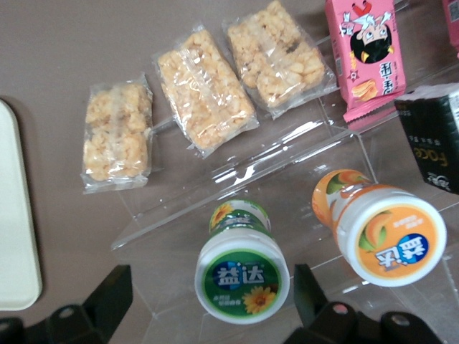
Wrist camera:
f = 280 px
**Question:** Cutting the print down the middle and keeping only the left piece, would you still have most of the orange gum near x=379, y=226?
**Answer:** no

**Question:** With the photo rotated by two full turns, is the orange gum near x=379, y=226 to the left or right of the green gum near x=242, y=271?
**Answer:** right

